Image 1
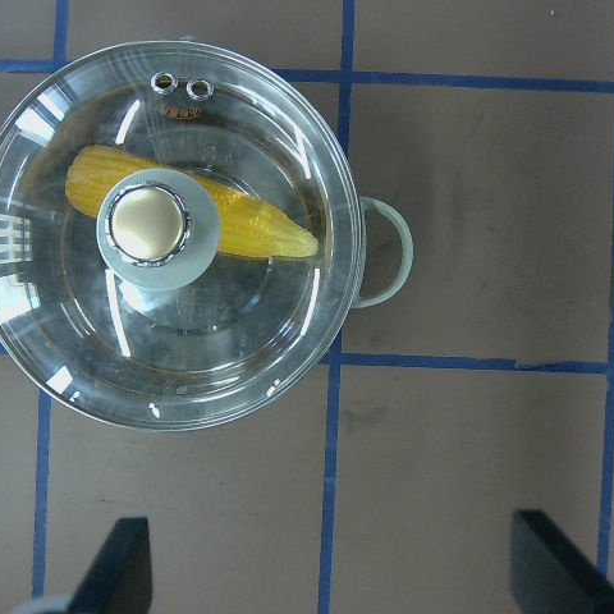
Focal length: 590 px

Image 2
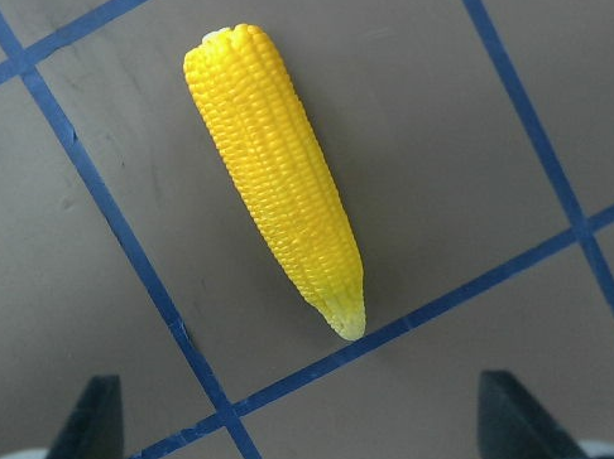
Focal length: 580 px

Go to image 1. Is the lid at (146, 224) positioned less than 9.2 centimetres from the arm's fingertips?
No

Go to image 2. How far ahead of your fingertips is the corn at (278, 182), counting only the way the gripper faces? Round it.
14 centimetres

